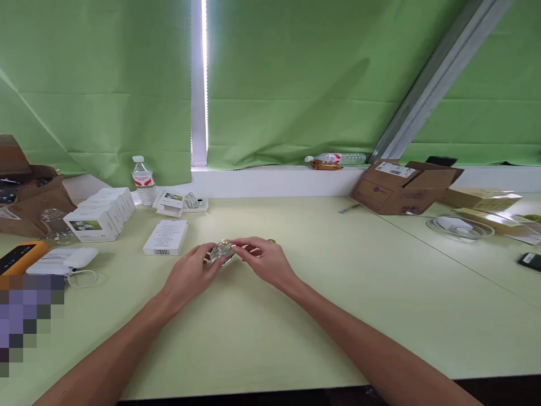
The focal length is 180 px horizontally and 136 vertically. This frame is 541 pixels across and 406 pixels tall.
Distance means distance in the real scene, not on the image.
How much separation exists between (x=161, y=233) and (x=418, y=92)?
941 mm

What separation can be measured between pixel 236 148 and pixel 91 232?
56.2cm

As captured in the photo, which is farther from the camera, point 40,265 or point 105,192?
point 105,192

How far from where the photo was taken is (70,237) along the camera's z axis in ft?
1.060

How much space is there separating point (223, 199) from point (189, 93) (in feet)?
1.384

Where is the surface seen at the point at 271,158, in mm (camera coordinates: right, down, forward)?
(-1, -232, 712)

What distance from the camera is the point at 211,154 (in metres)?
0.626

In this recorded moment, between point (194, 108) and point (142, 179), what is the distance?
1.079ft

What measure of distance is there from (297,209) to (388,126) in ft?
1.733

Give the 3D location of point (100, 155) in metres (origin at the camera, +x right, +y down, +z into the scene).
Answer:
(-0.498, -0.187, 0.401)

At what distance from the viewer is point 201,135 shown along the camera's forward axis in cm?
55.2

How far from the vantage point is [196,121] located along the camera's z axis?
509 millimetres

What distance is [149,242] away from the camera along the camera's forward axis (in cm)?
34.9

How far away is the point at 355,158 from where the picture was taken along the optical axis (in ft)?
2.614

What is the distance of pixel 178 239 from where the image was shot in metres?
0.380

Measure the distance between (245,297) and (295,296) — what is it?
0.095 m

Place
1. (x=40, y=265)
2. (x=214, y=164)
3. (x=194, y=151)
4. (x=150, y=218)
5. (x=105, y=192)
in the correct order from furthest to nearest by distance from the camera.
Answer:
(x=214, y=164)
(x=194, y=151)
(x=150, y=218)
(x=105, y=192)
(x=40, y=265)

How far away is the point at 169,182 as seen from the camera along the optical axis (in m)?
0.553

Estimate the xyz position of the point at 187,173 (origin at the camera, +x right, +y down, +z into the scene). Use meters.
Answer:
(-0.282, -0.135, 0.551)

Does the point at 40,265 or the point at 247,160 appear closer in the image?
the point at 40,265

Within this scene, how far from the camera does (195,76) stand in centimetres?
42.7

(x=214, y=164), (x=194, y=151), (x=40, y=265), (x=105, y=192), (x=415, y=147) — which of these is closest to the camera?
(x=40, y=265)

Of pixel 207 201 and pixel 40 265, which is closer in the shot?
pixel 40 265
